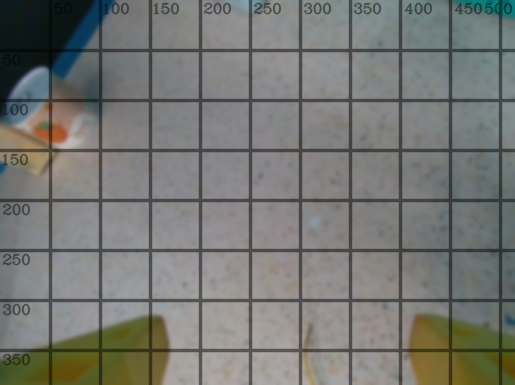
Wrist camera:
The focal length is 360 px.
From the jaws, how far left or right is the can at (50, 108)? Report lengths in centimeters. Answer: 24.8 centimeters left
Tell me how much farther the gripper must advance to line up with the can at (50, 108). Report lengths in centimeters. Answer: Around 30.8 centimeters
